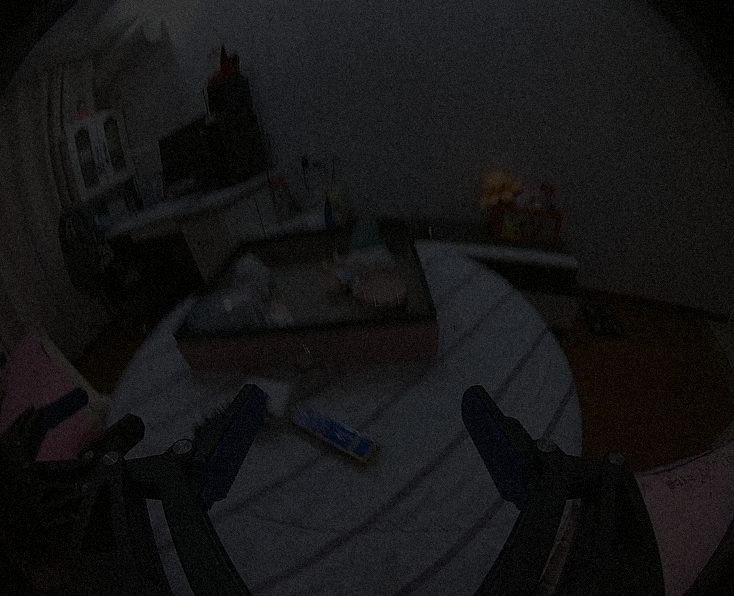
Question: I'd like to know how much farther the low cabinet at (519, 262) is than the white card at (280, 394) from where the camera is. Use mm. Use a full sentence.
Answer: The additional distance from the camera to the low cabinet at (519, 262), beyond the white card at (280, 394), is 755 mm.

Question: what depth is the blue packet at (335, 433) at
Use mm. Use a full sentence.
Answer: The blue packet at (335, 433) is at a depth of 209 mm.

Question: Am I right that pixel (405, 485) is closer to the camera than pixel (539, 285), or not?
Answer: yes

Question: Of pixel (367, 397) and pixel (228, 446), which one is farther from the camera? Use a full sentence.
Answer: Of the two, pixel (228, 446) and pixel (367, 397), the farther is pixel (367, 397).

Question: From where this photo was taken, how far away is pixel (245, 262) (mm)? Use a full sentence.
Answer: The camera sees pixel (245, 262) at a depth of 363 mm.

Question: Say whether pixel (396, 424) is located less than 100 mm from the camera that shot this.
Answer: no

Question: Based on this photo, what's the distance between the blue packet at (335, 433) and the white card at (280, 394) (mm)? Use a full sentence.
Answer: The actual distance between the blue packet at (335, 433) and the white card at (280, 394) is close to 63 mm.

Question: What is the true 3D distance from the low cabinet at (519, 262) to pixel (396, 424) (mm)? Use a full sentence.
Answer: As the crow flies, the low cabinet at (519, 262) to pixel (396, 424) is 1021 mm.

